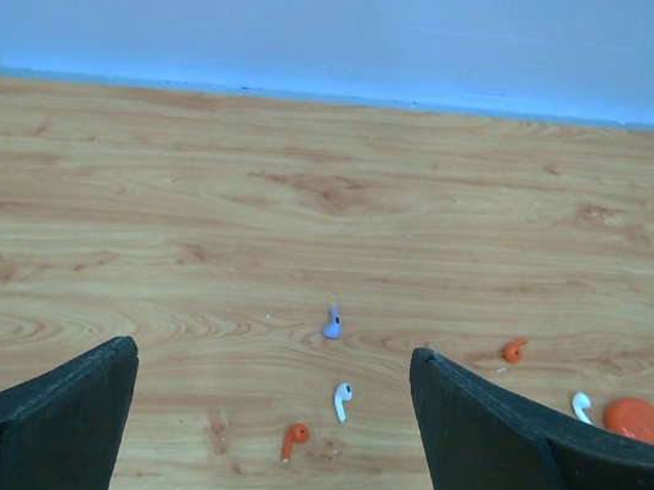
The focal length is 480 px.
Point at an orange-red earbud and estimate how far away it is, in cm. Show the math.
Pixel: (294, 439)
Edges: (282, 450), (305, 425)
Apparent size = sqrt((305 - 282)**2 + (450 - 425)**2) = 34 px
Real size ~ 2.8 cm
Depth = focal length * real size / apparent size = 480 * 2.8 / 34 = 39.5 cm
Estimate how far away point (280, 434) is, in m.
0.39
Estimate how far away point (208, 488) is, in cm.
36.9
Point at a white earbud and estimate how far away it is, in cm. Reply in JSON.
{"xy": [342, 399], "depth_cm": 40.8}
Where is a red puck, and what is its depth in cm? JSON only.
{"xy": [630, 417], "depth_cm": 40.4}
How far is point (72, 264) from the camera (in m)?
0.46
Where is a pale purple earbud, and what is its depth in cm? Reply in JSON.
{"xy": [332, 324], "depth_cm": 44.0}
